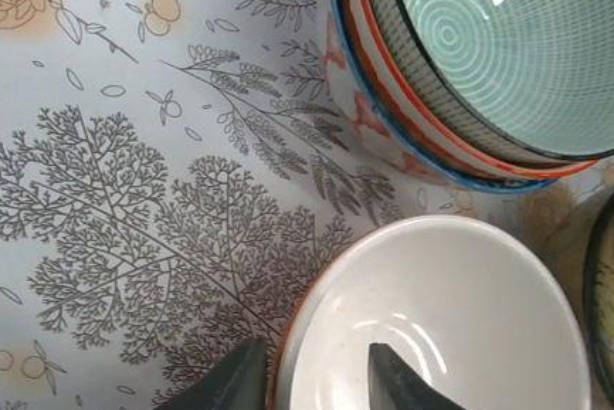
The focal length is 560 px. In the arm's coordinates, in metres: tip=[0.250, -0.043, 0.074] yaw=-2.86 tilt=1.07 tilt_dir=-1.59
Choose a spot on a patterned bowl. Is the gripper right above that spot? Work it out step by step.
Patterned bowl: pixel (545, 50)
Where the gripper would land: (242, 355)
Offset right in the picture ≈ 0.091 m
Offset up in the picture ≈ 0.111 m
Picture right, in the arm's axes = (cos(yaw), sin(yaw)) = (cos(-2.86), sin(-2.86)) = (-0.961, -0.278)
Picture up, in the arm's axes = (-sin(yaw), cos(yaw)) = (0.278, -0.961)
Move = offset right · picture right + offset up · picture up = 0.091 · (-0.961, -0.278) + 0.111 · (0.278, -0.961) = (-0.057, -0.132) m
Target = tip + move = (0.250, -0.043) + (-0.057, -0.132) = (0.193, -0.175) m
Distance to move = √((-0.057)² + (-0.132)²) = 0.144 m
Lined up (within 0.02 m)? 0.144 ≥ 0.02, so no
